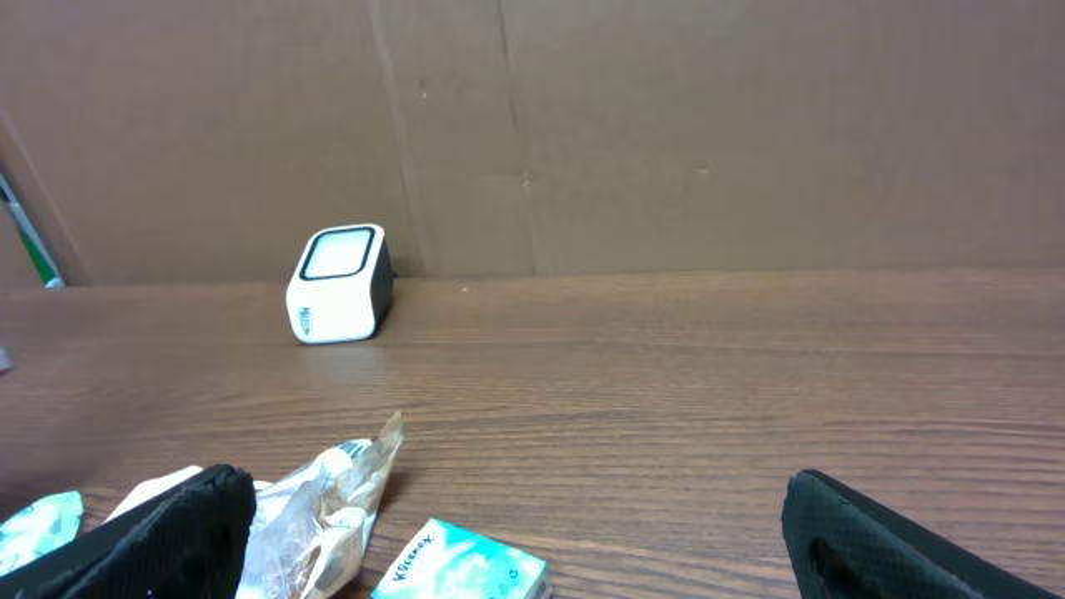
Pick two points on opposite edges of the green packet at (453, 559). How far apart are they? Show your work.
True size ~ 7.5 cm
Edges: (396, 559), (541, 559)
Size in the image = 541 - 396 = 145 px
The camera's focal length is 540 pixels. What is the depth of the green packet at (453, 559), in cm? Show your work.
Depth = focal length * true size / size in the image = 540 * 7.5 / 145 = 27.9 cm
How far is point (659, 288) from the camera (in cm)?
58.0
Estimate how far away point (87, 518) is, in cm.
37.0
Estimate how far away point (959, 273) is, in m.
0.53
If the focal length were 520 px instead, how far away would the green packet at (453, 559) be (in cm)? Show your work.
Depth = focal length * true size / size in the image = 520 * 7.5 / 145 = 26.9 cm
